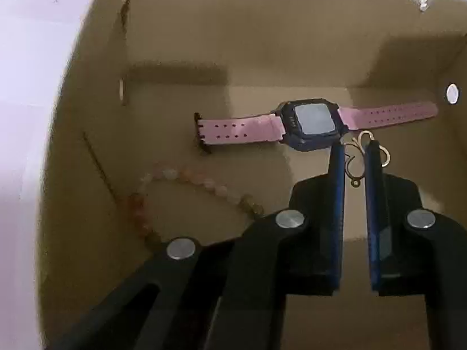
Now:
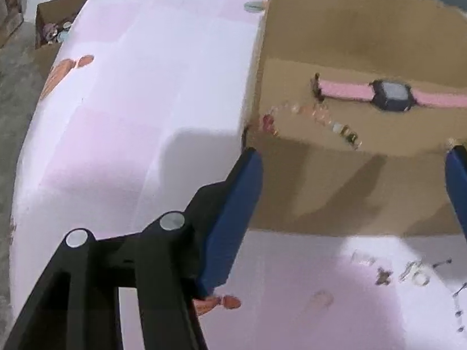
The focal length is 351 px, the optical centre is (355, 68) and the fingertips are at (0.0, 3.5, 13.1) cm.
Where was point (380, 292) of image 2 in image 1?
out of view
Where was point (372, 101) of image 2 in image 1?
[282, 141]
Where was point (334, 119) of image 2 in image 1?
[229, 183]
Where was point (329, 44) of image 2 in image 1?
[218, 55]
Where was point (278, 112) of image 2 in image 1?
[149, 184]
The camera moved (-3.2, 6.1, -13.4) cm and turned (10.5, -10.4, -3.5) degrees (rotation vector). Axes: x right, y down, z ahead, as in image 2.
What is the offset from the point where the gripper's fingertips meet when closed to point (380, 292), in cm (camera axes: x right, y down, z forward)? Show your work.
In image 1: out of view, so can't triangulate
Estimated depth ≈ 22.0 cm
Right of the camera ≈ 1.9 cm
Down from the camera ≈ 16.6 cm
From the fingertips = (right, down, depth) − fingertips = (1.9, 16.6, 22.0) − (0.0, 3.5, 13.1) = (1.9, 13.1, 8.9) cm
If I closed now, would that point be between the fingertips? no
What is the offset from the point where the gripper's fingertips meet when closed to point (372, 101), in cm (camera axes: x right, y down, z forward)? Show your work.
In image 1: (282, 141)
Lens distortion: small
Without the rotation = (282, 141) rotated by (-10.5, 10.4, 3.5) degrees = (338, 206)
Disparity in y = 206 − 101 = 105 px
Pixels from centre = 206 − 68 = 138 px
Depth = (focal length × move down − pixels from centre × move ahead) ÷ disparity = (351 × 6.1 − 138 × (-13.4)) ÷ 105 = (2141.1 − (-1849.2)) ÷ 105 = 3990.3 ÷ 105 = 38.0 cm
Right of the camera = (x − centre x) × depth ÷ focal length = (372 − 355) × 38.0 ÷ 351 = 1.8 cm
Down from the camera = (y − centre y) × depth ÷ focal length = (101 − 68) × 38.0 ÷ 351 = 3.6 cm
From the fingertips = (right, down, depth) − fingertips = (1.8, 3.6, 38.0) − (0.0, 3.5, 13.1) = (1.8, 0.1, 24.9) cm
If I closed now, would that point be between the fingertips? no
